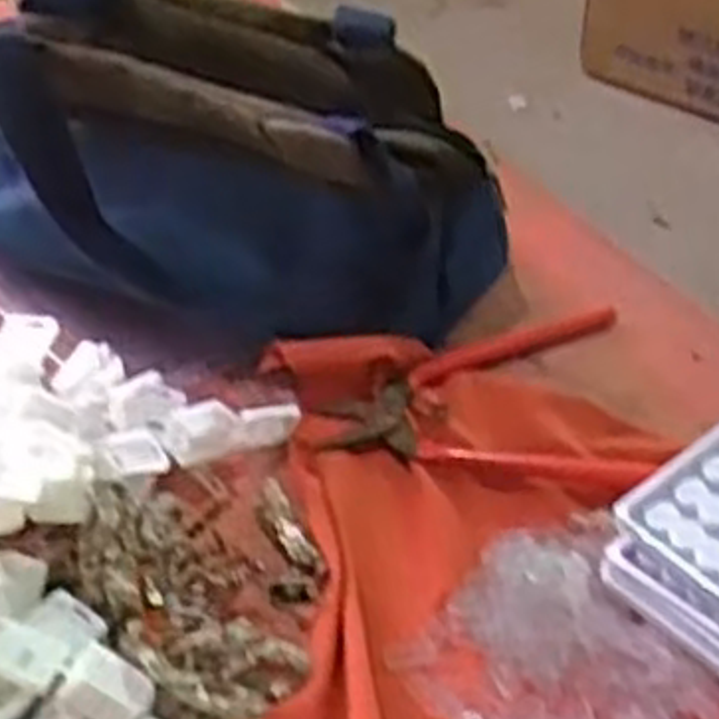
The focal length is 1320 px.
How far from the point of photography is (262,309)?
1.876ft

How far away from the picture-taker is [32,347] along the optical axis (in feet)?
1.563

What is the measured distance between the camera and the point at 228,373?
56.2cm

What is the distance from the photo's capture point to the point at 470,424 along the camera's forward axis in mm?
534

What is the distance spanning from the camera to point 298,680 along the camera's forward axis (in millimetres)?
433

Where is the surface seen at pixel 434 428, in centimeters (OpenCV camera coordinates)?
(3.0, 2.8, 53.1)

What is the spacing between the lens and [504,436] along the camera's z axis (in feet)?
1.743

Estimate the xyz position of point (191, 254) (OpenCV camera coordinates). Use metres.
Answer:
(-0.070, -0.043, 0.567)

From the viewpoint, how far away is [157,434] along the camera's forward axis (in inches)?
19.59

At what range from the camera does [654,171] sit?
167.5cm

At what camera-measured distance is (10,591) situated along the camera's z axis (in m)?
0.422

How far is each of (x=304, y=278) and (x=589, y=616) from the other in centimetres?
19.0

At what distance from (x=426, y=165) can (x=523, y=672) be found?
0.210m

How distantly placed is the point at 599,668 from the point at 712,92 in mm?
1421

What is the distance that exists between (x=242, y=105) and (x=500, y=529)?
191 mm

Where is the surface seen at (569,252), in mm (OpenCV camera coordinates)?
(101, -50, 640)

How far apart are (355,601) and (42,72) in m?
0.248
